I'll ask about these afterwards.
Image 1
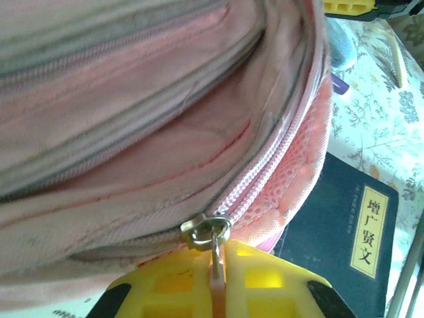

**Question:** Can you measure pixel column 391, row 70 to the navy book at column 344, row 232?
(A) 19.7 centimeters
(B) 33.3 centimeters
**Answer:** (B)

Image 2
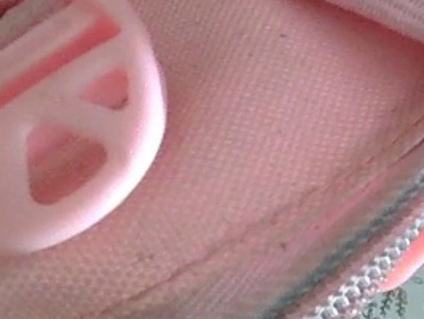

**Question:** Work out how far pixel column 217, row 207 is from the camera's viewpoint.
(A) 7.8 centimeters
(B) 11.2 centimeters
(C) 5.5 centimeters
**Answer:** (A)

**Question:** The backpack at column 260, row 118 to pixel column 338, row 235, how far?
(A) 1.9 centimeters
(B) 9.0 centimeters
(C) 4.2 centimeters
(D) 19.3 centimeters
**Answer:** (A)

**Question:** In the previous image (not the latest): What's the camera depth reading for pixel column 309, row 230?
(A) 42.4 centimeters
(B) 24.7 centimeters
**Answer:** (B)

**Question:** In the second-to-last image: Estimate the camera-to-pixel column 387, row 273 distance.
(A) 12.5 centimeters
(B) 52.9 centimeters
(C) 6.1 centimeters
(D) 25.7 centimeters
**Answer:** (D)

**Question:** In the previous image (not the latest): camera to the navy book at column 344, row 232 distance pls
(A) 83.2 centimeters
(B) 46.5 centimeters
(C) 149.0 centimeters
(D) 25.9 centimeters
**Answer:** (D)

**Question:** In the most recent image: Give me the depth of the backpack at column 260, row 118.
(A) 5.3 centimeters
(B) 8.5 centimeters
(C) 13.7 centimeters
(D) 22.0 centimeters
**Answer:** (B)

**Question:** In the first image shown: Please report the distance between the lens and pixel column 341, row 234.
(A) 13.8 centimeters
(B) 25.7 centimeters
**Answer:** (B)

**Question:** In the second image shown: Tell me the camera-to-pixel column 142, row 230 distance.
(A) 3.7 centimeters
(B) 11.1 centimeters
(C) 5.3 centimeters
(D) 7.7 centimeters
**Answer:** (D)

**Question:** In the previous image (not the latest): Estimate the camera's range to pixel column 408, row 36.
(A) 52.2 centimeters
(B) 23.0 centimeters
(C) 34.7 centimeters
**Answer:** (A)

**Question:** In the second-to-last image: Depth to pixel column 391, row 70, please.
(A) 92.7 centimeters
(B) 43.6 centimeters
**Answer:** (B)

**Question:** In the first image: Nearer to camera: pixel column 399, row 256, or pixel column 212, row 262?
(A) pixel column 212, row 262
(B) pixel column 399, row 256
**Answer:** (A)

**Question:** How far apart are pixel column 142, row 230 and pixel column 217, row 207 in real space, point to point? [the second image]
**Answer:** 1.0 centimeters

